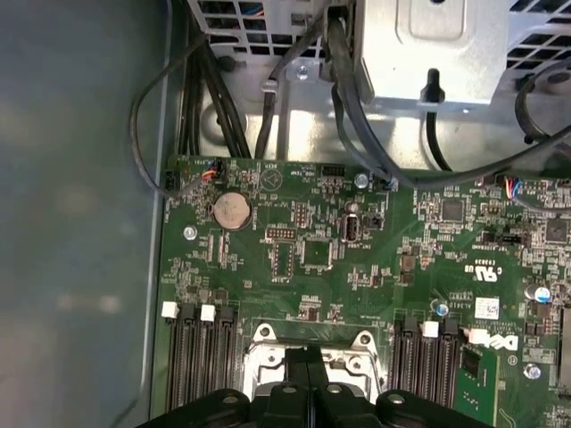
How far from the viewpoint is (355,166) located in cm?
19.9

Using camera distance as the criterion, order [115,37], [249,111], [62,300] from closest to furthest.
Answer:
1. [62,300]
2. [115,37]
3. [249,111]

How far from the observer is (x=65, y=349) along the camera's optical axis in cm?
12.5

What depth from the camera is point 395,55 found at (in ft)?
0.39

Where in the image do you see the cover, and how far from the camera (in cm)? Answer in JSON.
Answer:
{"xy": [268, 352], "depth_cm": 19.1}

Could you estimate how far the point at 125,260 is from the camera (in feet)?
0.55

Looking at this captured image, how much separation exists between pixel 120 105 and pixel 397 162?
15.2 cm

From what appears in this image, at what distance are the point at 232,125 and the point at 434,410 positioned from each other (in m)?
0.17

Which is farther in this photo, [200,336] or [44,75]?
[200,336]

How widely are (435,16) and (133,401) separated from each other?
218 millimetres

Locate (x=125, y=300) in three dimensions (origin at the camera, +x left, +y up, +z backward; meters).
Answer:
(0.076, -0.040, -0.169)

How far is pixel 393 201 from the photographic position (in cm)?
19.8

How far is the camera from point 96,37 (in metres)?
0.13

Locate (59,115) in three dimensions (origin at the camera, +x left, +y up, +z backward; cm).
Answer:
(7.3, 3.3, -11.4)

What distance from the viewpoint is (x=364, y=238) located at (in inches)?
7.79

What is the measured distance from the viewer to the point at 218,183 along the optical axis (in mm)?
202

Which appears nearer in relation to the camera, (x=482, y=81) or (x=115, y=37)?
(x=482, y=81)

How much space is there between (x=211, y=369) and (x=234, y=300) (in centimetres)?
4.0
